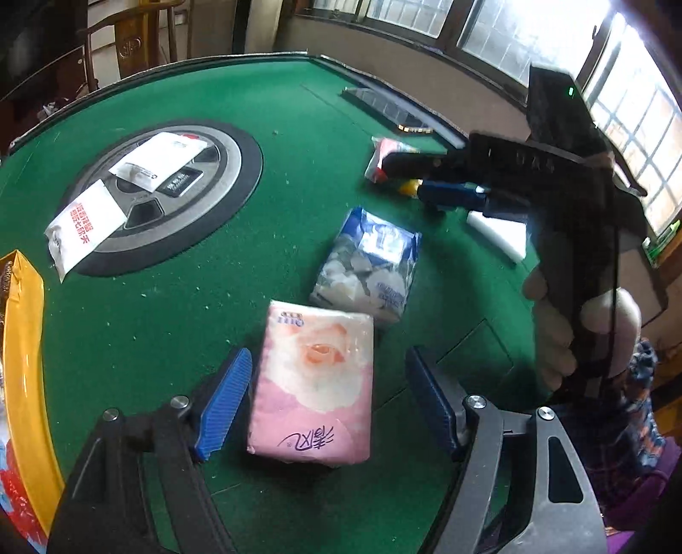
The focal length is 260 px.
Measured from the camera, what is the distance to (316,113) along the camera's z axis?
12.12 inches

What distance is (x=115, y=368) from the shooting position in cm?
10.8

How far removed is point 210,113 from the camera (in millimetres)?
266

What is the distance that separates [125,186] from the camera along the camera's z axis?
173mm

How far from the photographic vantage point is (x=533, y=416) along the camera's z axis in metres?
0.061

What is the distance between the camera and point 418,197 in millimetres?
219

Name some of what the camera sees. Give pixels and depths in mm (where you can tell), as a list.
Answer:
- pink tissue pack (313, 379): 104 mm
- yellow box (23, 362)

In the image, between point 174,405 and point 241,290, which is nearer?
point 174,405

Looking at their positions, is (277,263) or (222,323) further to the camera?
(277,263)

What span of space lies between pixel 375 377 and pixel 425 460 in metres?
0.062

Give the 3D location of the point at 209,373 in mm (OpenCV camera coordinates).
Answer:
(-63, 49, 124)

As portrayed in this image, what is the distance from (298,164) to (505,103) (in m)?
0.944

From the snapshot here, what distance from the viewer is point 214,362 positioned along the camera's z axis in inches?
5.04

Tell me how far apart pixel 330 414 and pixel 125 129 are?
0.394 meters

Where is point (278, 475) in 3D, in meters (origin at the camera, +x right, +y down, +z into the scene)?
(-0.025, 0.098, 0.104)

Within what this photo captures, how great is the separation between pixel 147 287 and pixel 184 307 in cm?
3.2

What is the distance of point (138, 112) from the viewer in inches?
9.96

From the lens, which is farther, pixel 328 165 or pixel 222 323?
pixel 328 165
